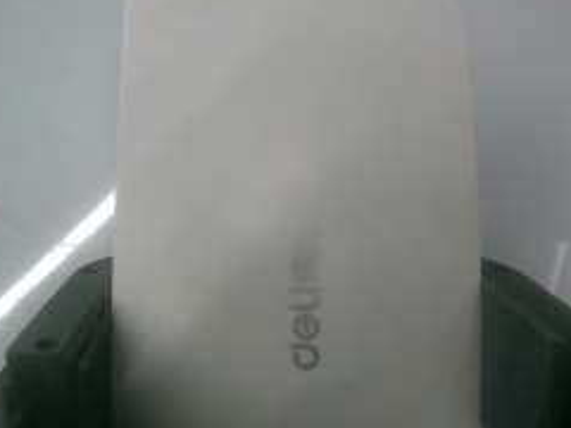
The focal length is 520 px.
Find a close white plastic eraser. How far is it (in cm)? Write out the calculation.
Position in the image: (298, 234)
Endpoints: (117, 256), (477, 256)
Size in the image = 477 - 117 = 360 px
True size ~ 6.0 cm
Depth = focal length * true size / size in the image = 520 * 6.0 / 360 = 8.7 cm
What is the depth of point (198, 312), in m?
0.09
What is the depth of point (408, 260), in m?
0.09
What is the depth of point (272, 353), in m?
0.08
